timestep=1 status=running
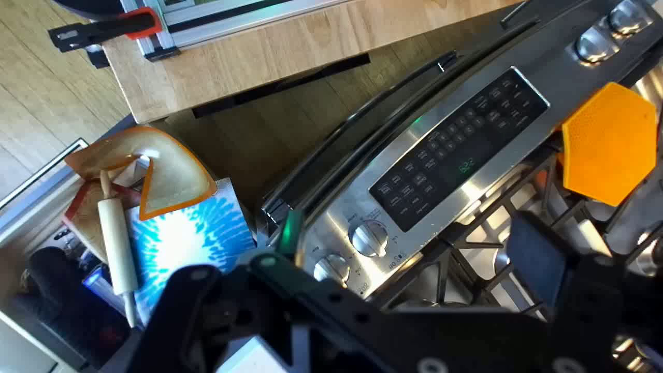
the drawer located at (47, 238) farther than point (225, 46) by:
52.8 centimetres
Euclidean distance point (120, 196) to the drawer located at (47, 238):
23.5 centimetres
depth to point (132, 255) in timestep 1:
106.7 centimetres
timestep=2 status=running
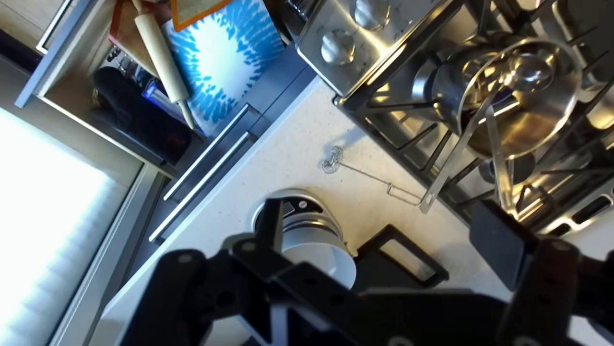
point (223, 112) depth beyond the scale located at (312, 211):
46.8 centimetres
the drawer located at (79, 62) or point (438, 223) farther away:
The drawer located at (79, 62)
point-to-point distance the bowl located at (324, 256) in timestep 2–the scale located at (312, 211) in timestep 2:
10.2 centimetres
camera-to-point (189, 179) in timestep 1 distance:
105.1 centimetres
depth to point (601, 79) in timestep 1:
58.9 centimetres
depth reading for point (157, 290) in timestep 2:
9.3 centimetres
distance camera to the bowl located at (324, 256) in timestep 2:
69.9 centimetres
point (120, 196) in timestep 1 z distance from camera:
110.0 centimetres
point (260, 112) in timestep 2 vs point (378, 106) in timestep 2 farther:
Point (260, 112) in timestep 2
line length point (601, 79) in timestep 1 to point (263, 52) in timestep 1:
52.1 centimetres
